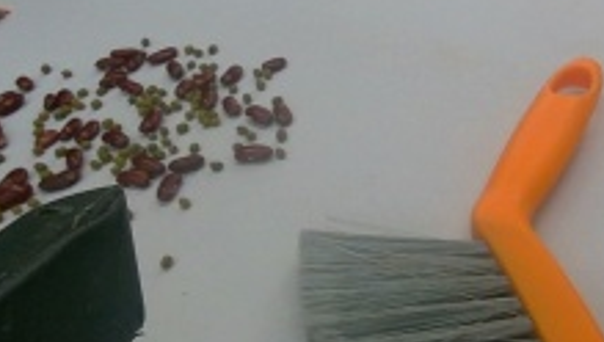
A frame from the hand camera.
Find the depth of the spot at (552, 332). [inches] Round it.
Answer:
Close to 6 inches.
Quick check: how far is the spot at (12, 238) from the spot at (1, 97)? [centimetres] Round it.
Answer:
I'd say 29 centimetres.
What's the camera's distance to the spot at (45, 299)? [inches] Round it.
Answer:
Looks like 3 inches.
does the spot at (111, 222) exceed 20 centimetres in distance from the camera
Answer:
no
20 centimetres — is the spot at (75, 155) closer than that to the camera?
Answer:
no
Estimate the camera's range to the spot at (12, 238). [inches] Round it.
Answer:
Looks like 3 inches.
